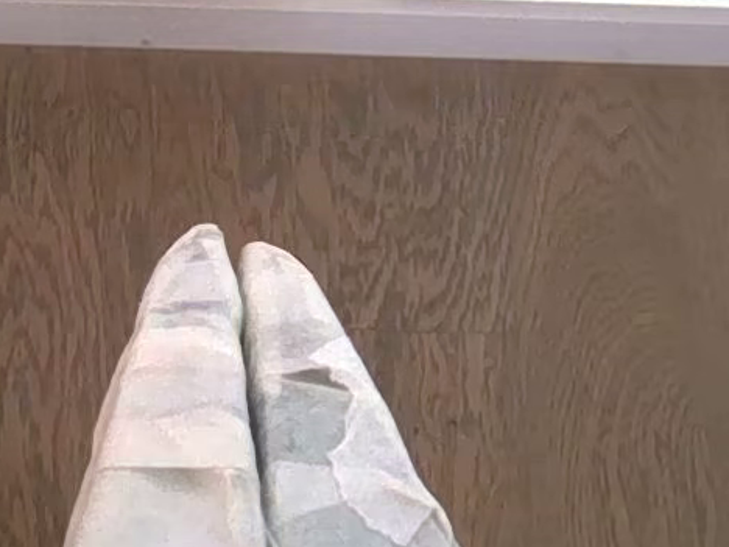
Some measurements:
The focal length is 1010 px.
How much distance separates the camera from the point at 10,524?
Roughly 63.6 cm.
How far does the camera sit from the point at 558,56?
Roughly 81.9 cm.
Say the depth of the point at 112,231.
Roughly 71.0 cm.
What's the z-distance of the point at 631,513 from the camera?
Roughly 73.3 cm.
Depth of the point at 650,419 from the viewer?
Roughly 75.5 cm.
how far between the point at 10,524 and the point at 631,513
Roughly 42.3 cm.
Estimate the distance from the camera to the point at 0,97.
Roughly 72.1 cm.
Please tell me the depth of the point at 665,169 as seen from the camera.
Roughly 81.2 cm.
